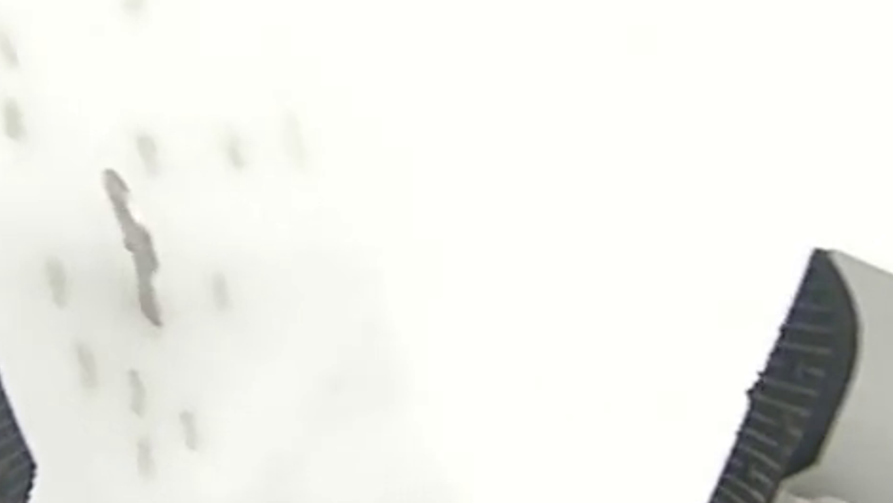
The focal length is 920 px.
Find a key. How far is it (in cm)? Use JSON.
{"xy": [132, 248], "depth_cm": 17.5}
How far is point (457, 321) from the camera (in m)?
0.204
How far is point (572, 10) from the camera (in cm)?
21.9
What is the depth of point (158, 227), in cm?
17.7
